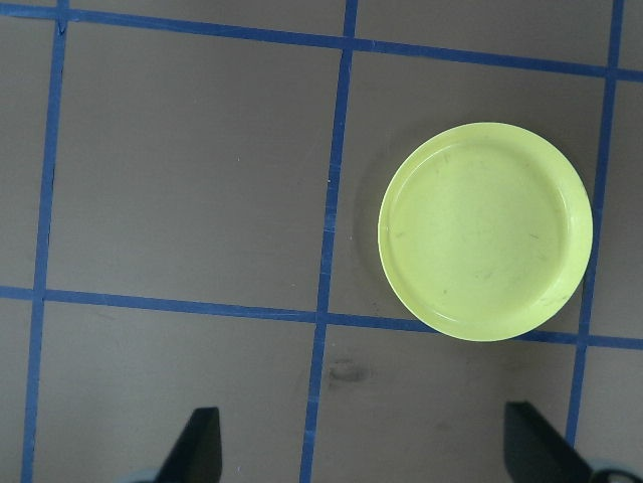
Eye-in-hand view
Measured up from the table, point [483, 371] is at 0 centimetres.
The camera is 40 centimetres above the table.
